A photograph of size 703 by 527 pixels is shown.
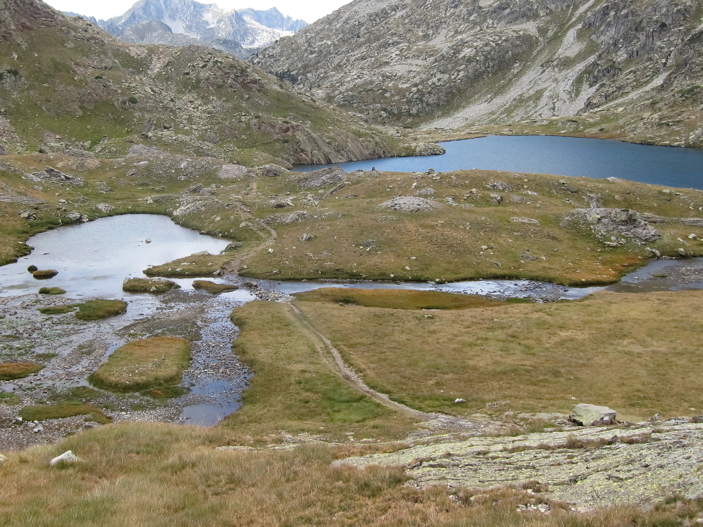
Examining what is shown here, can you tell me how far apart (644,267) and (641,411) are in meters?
50.2

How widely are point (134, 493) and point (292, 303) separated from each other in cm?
4543

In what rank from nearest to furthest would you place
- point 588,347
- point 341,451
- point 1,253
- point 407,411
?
1. point 341,451
2. point 407,411
3. point 588,347
4. point 1,253

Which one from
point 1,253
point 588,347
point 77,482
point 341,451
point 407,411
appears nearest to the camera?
point 77,482

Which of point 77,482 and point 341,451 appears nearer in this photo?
point 77,482

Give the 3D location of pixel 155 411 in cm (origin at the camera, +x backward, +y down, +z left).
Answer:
(-4204, 1163, 1559)

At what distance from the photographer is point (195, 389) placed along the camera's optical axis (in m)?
46.4

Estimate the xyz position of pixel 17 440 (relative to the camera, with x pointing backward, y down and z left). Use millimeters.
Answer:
(-34969, 11983, 22613)

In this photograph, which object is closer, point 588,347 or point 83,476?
point 83,476

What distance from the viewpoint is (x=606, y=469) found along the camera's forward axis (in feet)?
70.2

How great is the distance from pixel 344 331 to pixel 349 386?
1196cm

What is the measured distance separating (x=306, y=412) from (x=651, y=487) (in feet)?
88.8

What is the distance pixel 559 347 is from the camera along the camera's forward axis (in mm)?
53322

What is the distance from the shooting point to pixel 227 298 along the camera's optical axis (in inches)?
2692

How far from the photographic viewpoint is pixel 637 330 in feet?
184

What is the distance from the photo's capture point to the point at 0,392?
4145cm

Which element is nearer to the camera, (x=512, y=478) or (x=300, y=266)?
(x=512, y=478)

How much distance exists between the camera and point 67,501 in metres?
19.9

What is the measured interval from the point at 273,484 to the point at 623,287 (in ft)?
213

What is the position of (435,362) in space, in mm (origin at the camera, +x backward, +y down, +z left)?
(-50270, 8593, -7062)

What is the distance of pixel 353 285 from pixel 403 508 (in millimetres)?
56215

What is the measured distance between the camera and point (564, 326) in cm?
5818

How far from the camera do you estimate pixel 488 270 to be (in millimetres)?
80191
